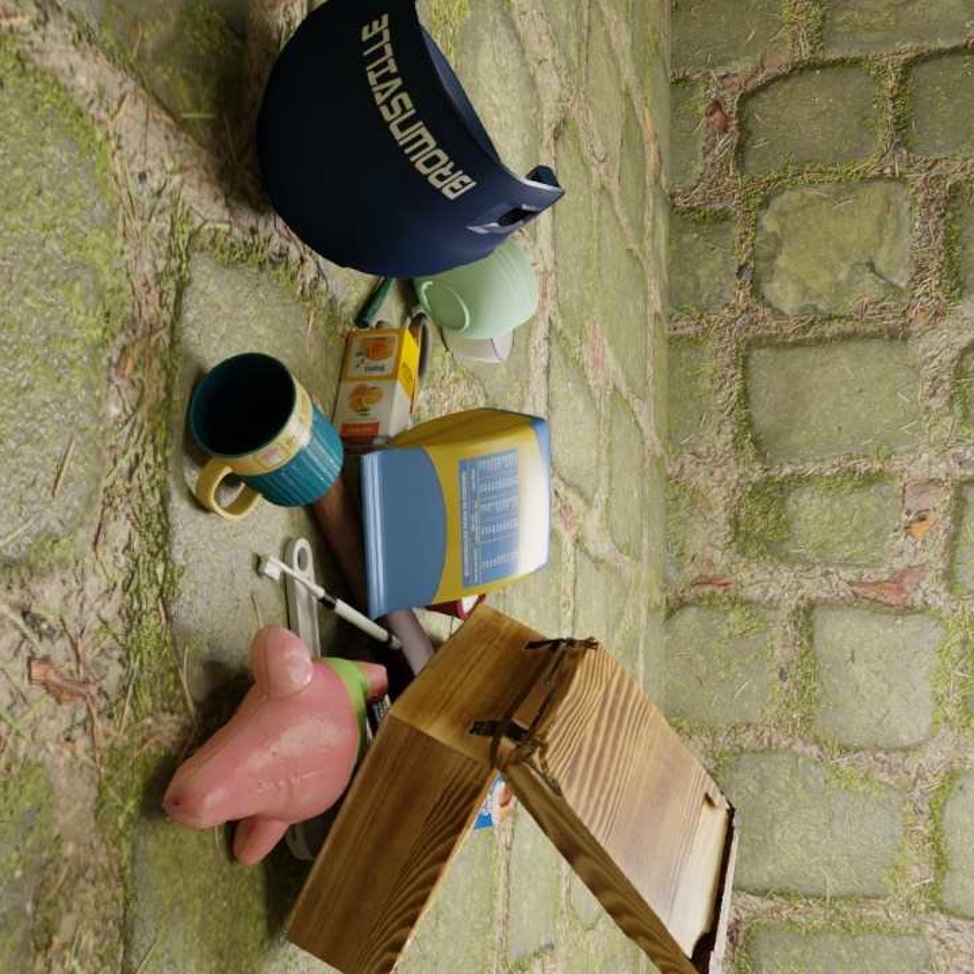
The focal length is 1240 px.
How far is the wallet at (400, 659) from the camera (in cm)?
116.9
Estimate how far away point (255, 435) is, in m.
0.883
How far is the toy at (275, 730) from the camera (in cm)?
91.6
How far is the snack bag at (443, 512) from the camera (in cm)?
114.5
